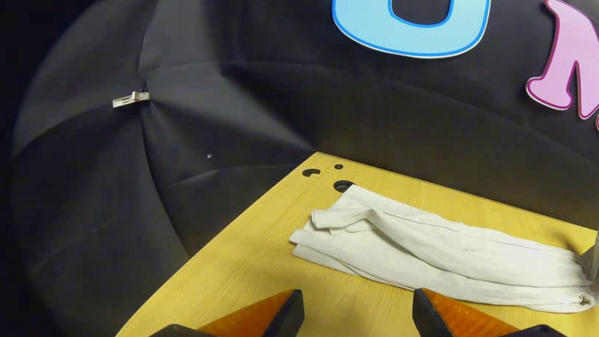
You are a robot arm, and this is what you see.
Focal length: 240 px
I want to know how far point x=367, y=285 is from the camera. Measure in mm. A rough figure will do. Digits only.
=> 269
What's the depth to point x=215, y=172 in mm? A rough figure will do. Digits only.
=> 673
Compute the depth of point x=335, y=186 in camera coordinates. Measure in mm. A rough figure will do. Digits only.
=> 507
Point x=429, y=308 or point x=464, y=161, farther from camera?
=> point x=464, y=161
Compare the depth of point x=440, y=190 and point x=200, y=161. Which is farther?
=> point x=200, y=161
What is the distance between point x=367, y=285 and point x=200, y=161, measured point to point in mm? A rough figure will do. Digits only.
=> 572
